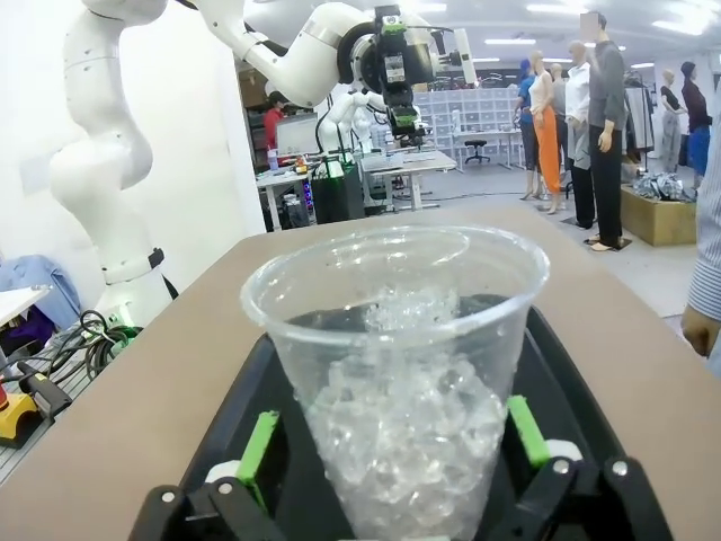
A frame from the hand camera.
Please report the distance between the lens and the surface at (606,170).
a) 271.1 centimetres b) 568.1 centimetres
a) 271.1 centimetres
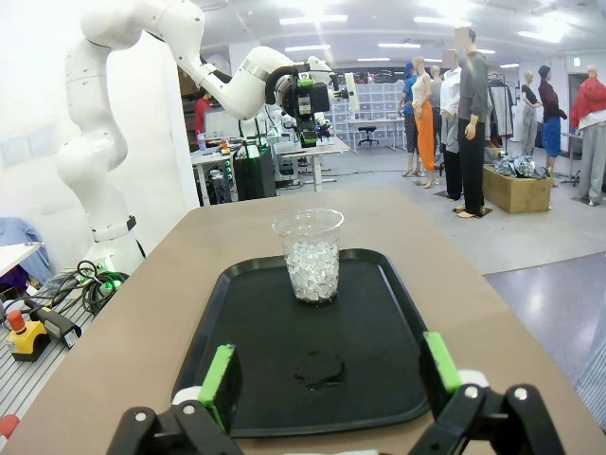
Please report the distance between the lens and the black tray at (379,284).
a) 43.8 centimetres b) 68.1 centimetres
a) 43.8 centimetres
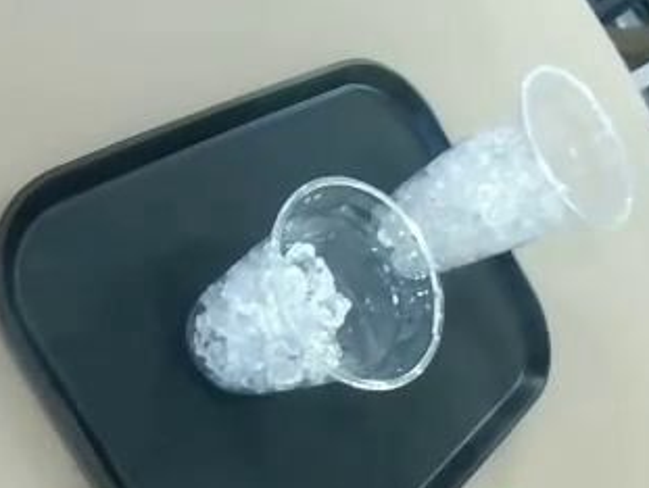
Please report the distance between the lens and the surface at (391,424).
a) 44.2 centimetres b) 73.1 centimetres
a) 44.2 centimetres
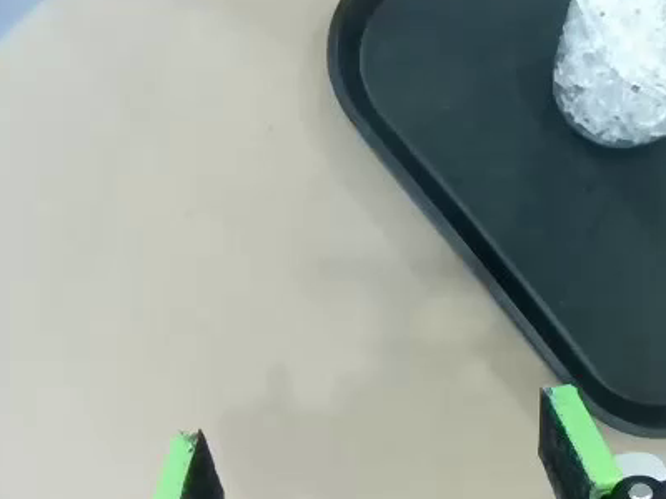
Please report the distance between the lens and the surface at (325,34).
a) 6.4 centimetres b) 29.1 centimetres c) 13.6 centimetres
b) 29.1 centimetres
